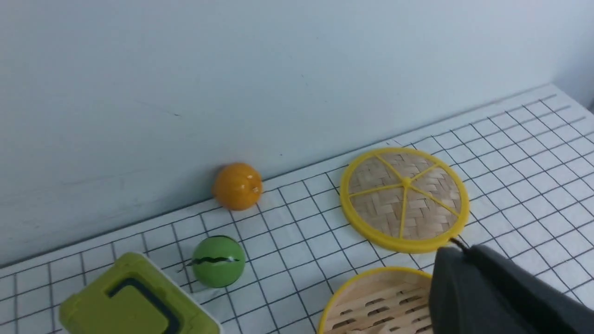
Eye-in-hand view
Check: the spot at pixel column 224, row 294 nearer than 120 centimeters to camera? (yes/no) Yes.
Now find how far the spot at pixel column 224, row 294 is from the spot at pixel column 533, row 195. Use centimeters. Roughly 57.5 centimeters.
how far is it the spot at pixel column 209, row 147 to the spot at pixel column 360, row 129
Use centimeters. Roughly 28.6 centimeters.
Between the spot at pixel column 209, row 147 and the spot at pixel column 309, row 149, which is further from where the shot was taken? The spot at pixel column 309, row 149.
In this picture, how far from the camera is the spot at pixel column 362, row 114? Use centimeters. Roughly 75.5 centimeters.
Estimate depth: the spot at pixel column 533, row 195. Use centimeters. Roughly 76.8 centimeters.
